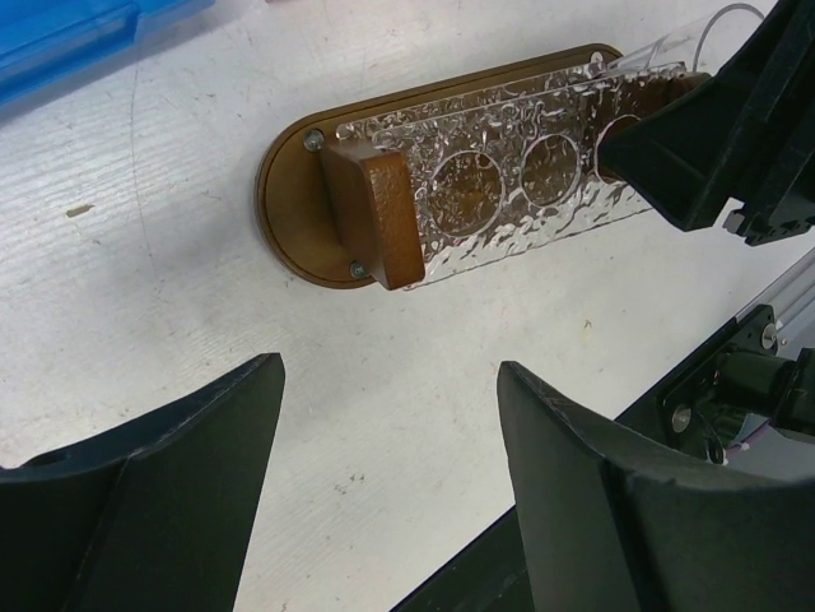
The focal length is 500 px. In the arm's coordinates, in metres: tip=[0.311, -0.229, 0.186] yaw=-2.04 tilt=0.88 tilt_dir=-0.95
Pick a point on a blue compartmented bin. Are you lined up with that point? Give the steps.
Blue compartmented bin: pixel (52, 38)
Spot straight below the gripper: (262, 305)
Offset right in the image ≈ -0.090 m
Offset up in the image ≈ 0.115 m
Image right, in the arm's axes = (cos(yaw), sin(yaw)) = (cos(-2.04), sin(-2.04)) = (-0.452, -0.892)
Image up, in the arm's axes = (-sin(yaw), cos(yaw)) = (0.892, -0.452)
Move = offset right × image right + offset up × image up = -0.090 × (-0.452, -0.892) + 0.115 × (0.892, -0.452) = (0.143, 0.028) m
Goal = tip + move = (0.311, -0.229) + (0.143, 0.028) = (0.454, -0.201) m
Distance to move = √(0.143² + 0.028²) = 0.146 m
Lined up (within 0.02 m)? 0.146 ≥ 0.02, so no
